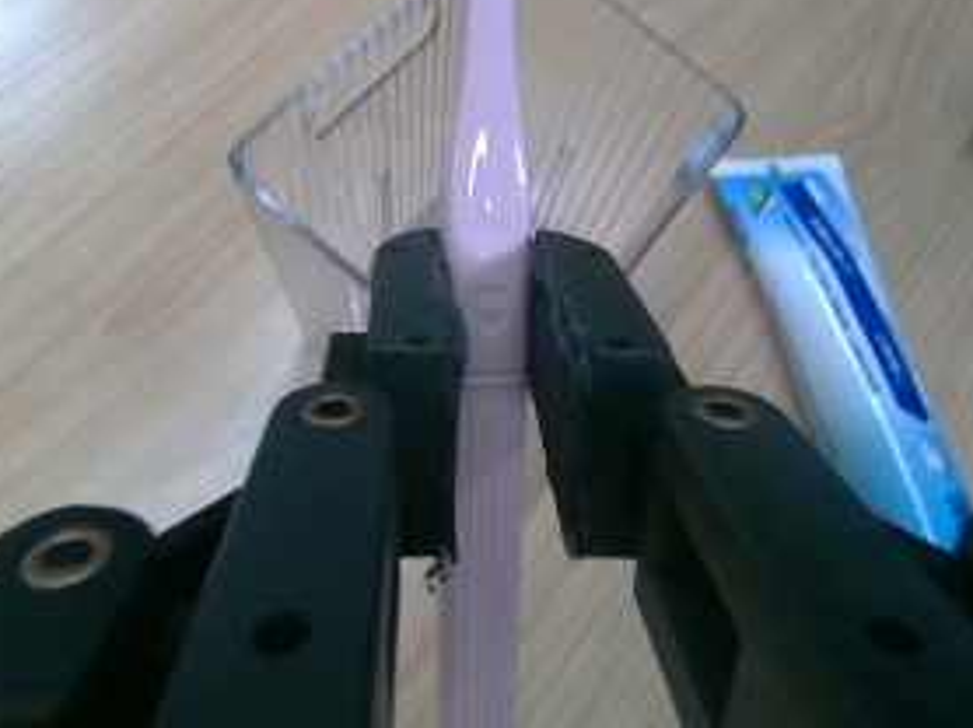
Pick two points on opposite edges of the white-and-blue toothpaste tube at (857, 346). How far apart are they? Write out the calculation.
Actual size: about 3.8 cm
Edge pixels: (794, 371), (898, 330)
Apparent size = sqrt((898 - 794)^2 + (371 - 330)^2) = 112 px
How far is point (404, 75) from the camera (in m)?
0.224
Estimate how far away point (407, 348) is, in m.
0.081
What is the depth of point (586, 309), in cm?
8.8
